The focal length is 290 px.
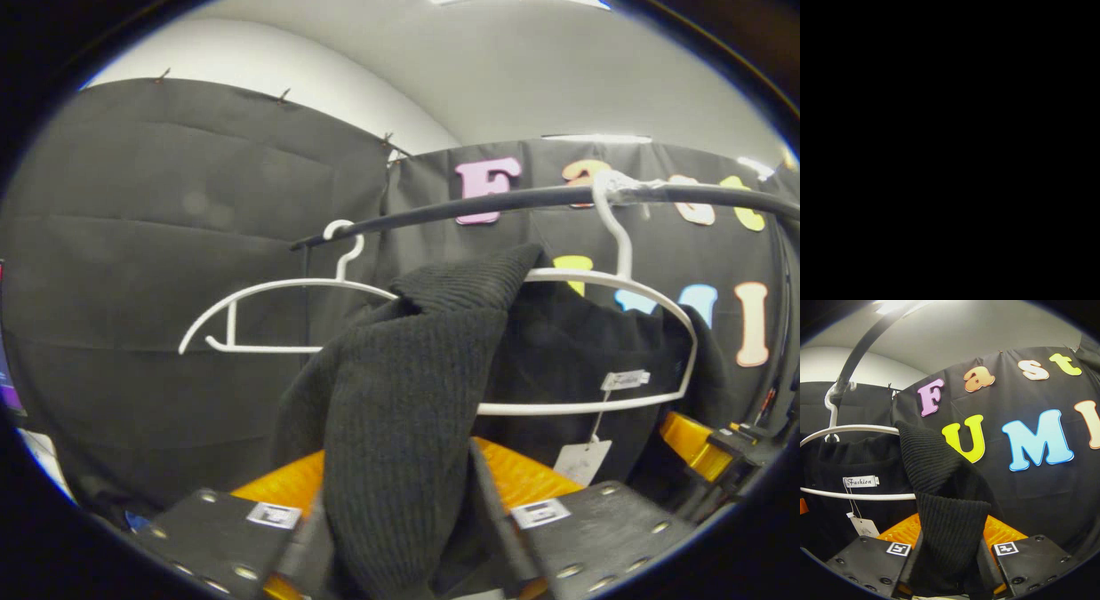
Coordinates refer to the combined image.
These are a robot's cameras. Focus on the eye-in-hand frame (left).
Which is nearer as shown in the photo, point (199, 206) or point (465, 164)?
point (199, 206)

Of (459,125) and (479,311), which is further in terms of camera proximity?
(459,125)

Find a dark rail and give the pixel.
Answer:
[477, 207]

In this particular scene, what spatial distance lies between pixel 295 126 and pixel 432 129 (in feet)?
7.269

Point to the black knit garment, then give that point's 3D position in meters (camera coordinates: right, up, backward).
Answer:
(405, 397), at (0.002, -0.035, -0.085)

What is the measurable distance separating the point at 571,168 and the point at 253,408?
60.35 inches

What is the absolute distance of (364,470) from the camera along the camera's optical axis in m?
0.073

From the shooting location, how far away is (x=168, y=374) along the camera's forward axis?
59.3 cm

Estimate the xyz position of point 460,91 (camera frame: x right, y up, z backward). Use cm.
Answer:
(59.6, 235.4, -204.7)

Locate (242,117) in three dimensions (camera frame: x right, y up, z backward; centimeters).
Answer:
(-62.8, 81.6, -76.3)

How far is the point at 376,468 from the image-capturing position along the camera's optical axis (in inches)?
2.85

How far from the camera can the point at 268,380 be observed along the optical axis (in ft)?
2.832

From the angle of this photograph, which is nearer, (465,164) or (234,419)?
(234,419)

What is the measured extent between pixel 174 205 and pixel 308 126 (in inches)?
29.60

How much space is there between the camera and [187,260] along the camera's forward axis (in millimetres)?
672

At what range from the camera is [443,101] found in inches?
89.76

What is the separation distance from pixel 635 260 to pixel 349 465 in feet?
3.044

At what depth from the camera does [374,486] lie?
0.224ft

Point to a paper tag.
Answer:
(581,461)

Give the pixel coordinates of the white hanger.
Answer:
(641, 291)

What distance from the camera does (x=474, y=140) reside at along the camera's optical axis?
3038 millimetres
